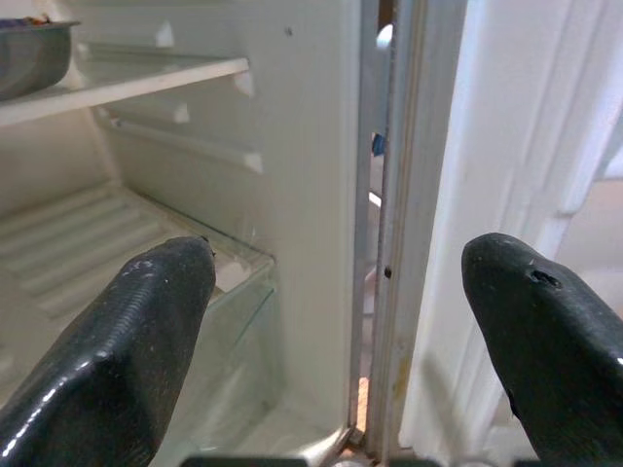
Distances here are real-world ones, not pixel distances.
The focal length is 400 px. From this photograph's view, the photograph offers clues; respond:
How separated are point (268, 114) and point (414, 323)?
210 mm

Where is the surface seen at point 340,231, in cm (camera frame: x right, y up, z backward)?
(2.1, 0.2, -32.9)

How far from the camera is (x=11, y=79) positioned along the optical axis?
198mm

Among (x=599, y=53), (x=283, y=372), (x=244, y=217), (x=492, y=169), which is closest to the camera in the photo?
(x=599, y=53)

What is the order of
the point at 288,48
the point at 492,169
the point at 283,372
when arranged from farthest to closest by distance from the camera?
the point at 283,372
the point at 288,48
the point at 492,169

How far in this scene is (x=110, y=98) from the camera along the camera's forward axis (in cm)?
24.0

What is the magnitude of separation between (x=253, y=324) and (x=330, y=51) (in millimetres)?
271

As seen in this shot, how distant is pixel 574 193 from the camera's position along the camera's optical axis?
17.8 centimetres

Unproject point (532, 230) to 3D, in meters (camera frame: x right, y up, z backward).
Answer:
(0.112, 0.001, -0.201)

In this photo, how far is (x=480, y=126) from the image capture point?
21.7cm

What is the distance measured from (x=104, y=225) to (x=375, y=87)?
299 millimetres

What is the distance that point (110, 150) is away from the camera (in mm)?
479

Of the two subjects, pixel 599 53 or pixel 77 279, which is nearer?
pixel 599 53

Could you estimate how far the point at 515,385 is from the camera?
0.256 ft

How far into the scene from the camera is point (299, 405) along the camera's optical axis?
49.3 cm

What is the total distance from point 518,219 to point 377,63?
12.7cm

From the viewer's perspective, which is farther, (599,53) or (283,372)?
(283,372)

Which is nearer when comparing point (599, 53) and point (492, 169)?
point (599, 53)

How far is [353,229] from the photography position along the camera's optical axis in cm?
32.2

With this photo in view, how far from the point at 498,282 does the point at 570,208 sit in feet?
0.430

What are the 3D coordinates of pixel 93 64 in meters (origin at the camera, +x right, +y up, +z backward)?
(-0.227, 0.173, -0.401)

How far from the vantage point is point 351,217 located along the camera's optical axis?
1.040ft

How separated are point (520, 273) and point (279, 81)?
251 millimetres
